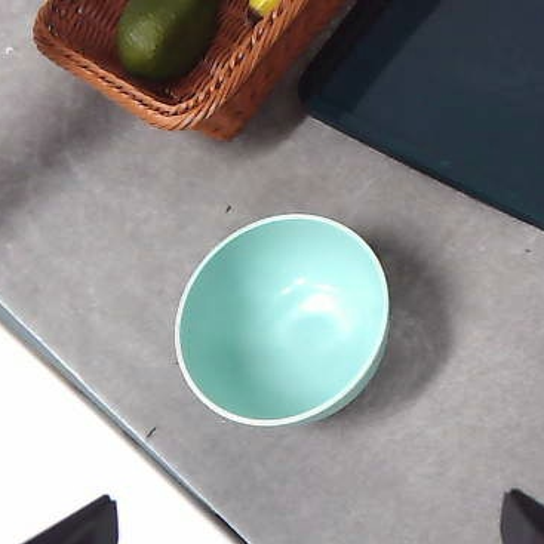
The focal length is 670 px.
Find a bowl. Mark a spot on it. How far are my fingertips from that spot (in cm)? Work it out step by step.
Where the fingertips would meet: at (314, 514), depth ≈ 12.3 cm
Bowl: at (282, 319), depth ≈ 40.3 cm
Ahead = object depth − fingertip depth = 40.3 − 12.3 = 28.0 cm
Right of the fingertips ≈ -1.7 cm
Down from the fingertips ≈ -5.0 cm
Straight-line distance = √(ahead² + right² + down²) = √(28.0² + (-1.7)² + (-5.0)²) = 28.5 cm
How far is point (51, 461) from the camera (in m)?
0.437
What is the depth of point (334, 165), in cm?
43.8
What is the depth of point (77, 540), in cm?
10.3
